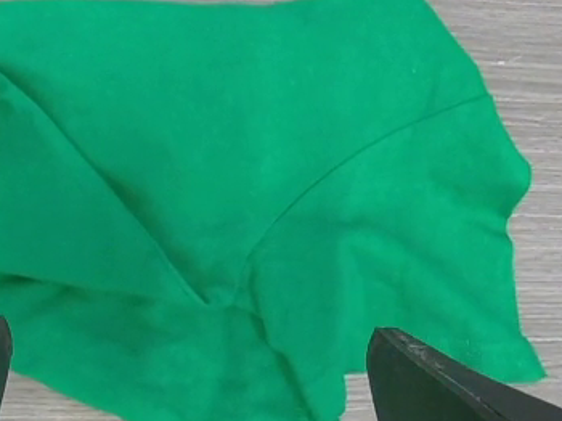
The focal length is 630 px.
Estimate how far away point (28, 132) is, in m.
0.289
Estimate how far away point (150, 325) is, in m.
0.307
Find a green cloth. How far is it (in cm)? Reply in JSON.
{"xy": [191, 195], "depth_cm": 30.3}
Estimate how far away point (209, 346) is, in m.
0.313
